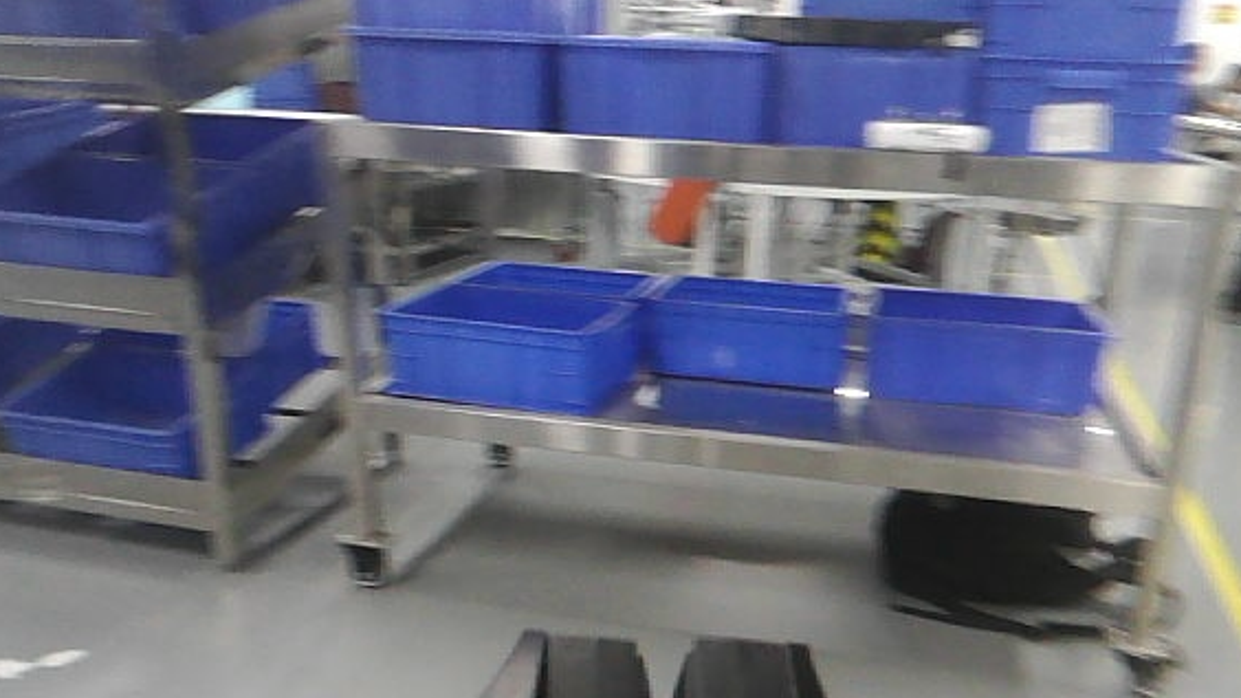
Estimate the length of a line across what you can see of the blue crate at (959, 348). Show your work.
Physical size ≈ 41.3 cm
Endpoints: (873, 341), (1098, 360)
Size in the image = √((1098 − 873)² + (360 − 341)²) = 226 px
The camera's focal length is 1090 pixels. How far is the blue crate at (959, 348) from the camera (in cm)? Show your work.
Distance = focal length × physical size / size in the image = 1090 × 41.3 / 226 = 199.2 cm
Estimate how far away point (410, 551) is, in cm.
226.9
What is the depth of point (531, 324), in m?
2.35
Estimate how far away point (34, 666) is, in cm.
183.8
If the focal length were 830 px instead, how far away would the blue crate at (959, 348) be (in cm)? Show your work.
Distance = focal length × physical size / size in the image = 830 × 41.3 / 226 = 151.7 cm
